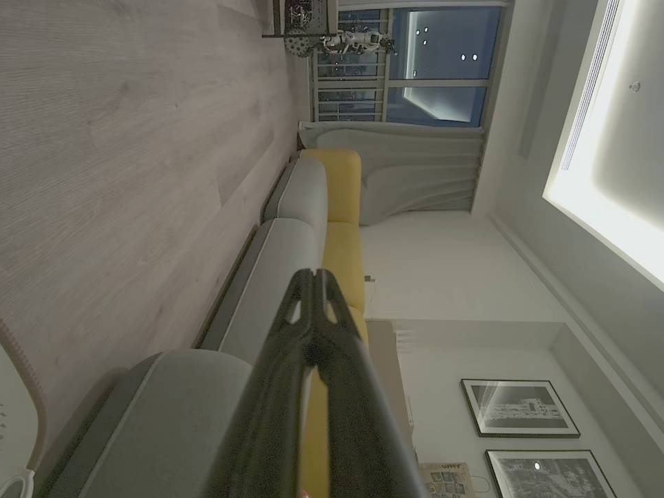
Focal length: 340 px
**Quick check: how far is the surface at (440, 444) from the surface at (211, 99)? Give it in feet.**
7.1 ft

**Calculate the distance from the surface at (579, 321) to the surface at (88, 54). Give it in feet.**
10.6 ft

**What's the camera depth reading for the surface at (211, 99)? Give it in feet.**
4.1 ft

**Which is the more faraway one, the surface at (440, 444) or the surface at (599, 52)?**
The surface at (599, 52)

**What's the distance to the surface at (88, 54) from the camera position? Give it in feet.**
2.0 ft

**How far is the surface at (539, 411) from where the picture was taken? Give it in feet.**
7.3 ft

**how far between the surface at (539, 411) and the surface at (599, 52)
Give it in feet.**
9.3 ft

